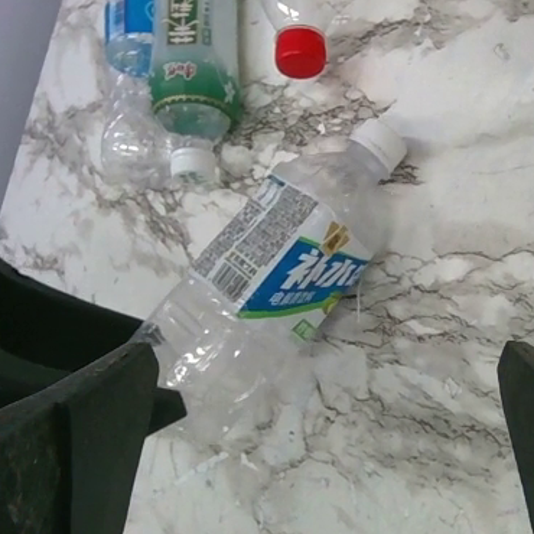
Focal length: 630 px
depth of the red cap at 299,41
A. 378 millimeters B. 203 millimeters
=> A.
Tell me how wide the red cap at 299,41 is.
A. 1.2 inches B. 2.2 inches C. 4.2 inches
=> A.
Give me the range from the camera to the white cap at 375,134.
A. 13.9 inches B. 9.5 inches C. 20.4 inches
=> A.
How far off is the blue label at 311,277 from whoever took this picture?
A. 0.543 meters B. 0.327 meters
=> B.
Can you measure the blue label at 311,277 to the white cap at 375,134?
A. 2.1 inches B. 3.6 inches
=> B.
